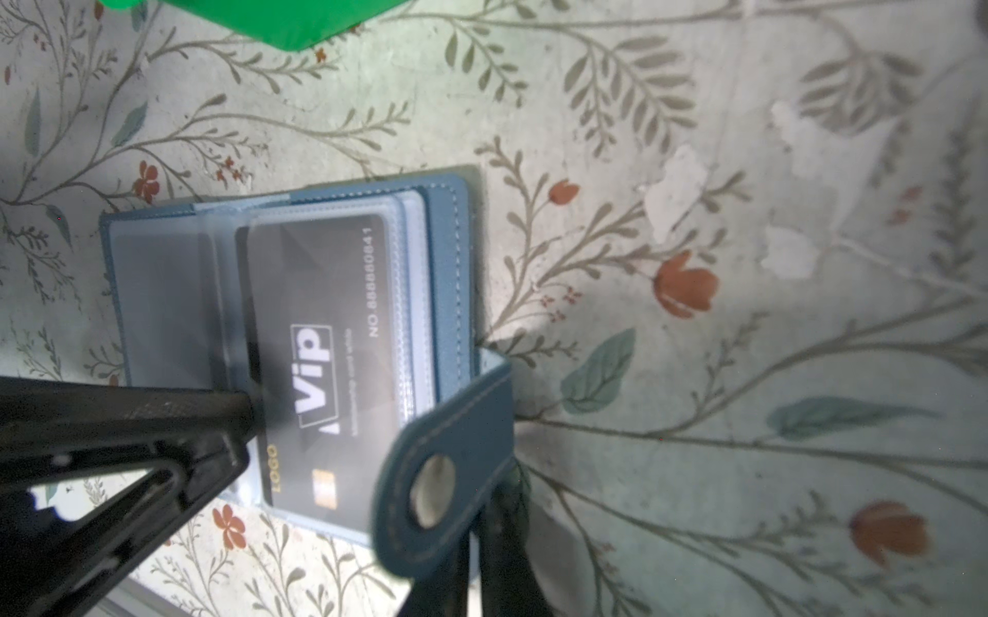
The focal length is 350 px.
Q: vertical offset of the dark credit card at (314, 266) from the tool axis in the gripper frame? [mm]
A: 52 millimetres up.
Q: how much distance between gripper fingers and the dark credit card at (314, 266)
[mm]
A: About 75 millimetres.
